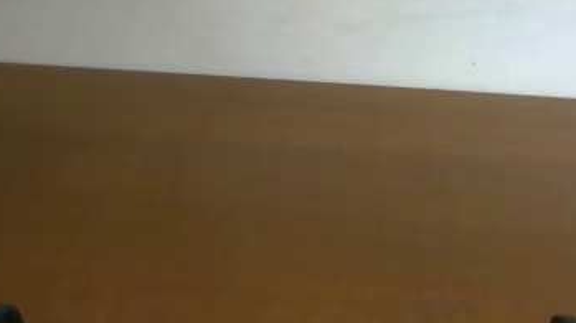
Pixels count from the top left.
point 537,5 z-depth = 55.5 centimeters.
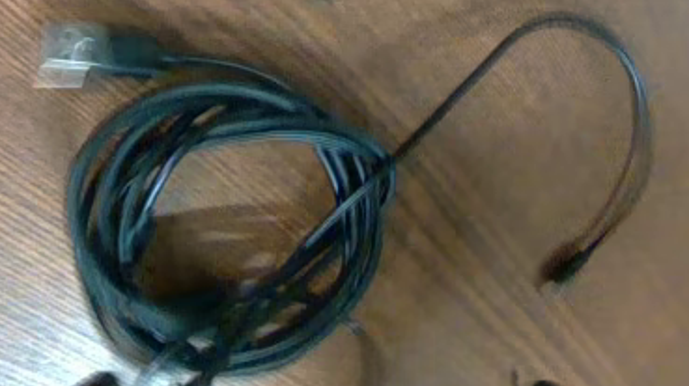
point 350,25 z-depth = 20.9 centimeters.
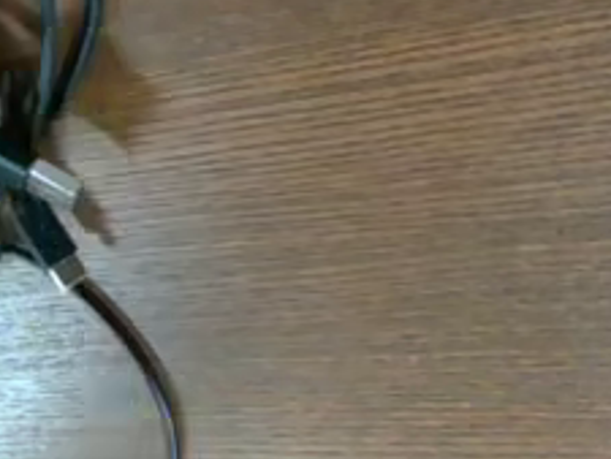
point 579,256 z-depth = 20.5 centimeters.
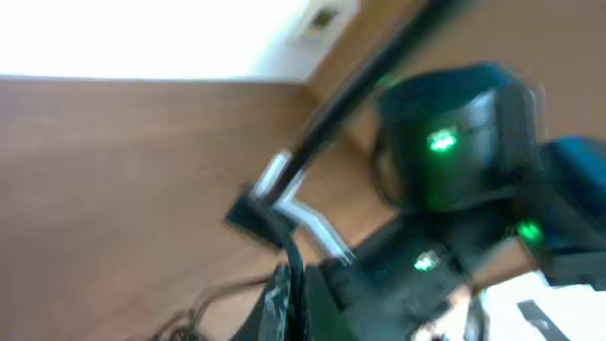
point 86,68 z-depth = 49.6 centimeters.
